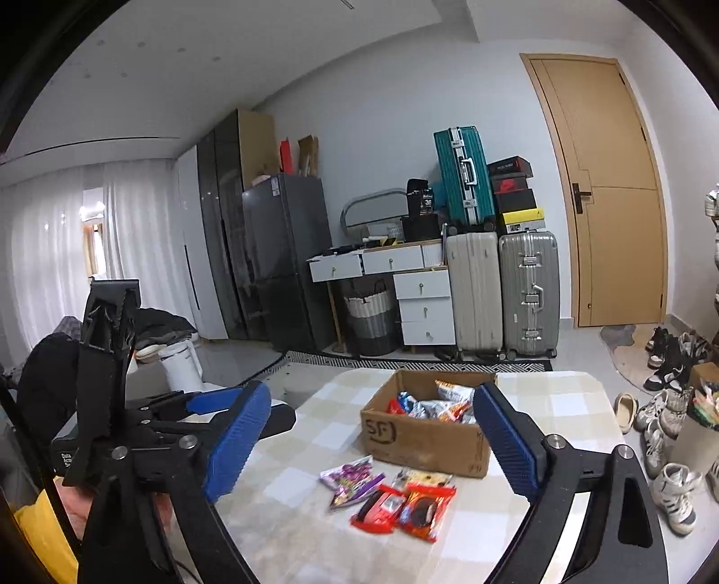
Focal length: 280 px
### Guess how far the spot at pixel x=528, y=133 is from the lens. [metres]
Estimated at 1.44 m.

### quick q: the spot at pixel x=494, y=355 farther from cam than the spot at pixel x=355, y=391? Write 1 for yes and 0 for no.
1

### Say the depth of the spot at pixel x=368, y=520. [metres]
Maybe 0.28 m.

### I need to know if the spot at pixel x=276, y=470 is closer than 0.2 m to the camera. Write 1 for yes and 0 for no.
0

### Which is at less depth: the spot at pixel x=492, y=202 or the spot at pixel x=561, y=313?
The spot at pixel x=492, y=202 is in front.

